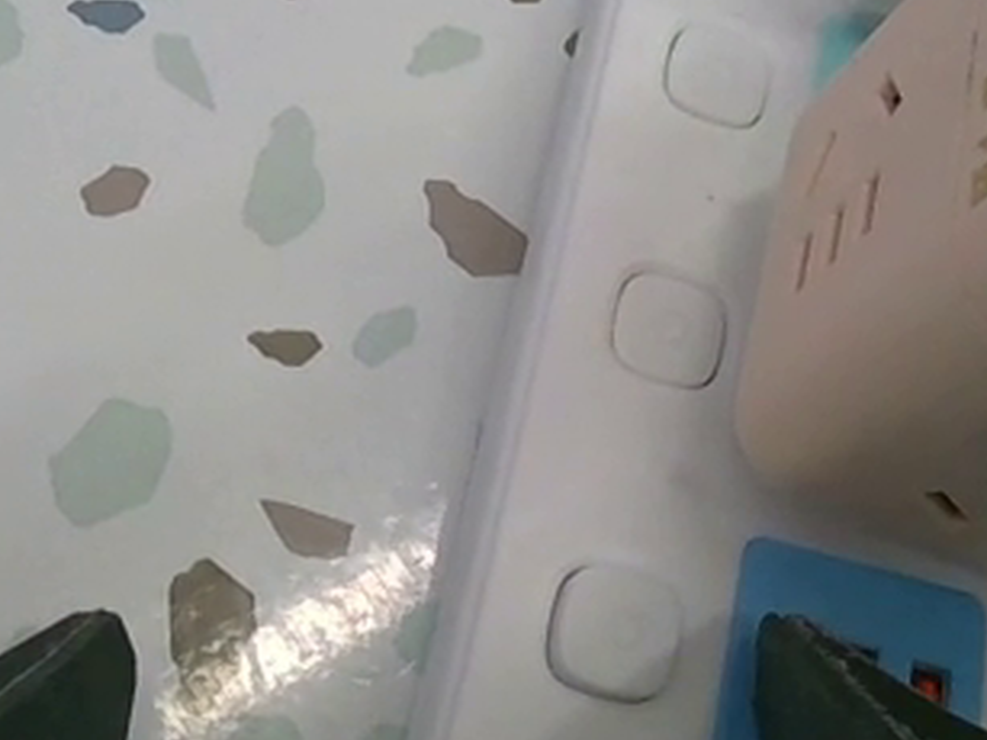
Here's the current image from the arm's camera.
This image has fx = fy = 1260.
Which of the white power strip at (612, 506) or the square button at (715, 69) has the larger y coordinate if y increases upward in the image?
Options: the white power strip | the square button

the square button

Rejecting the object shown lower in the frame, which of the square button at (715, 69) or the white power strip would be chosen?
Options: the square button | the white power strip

the square button

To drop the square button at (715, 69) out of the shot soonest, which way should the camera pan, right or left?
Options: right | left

left

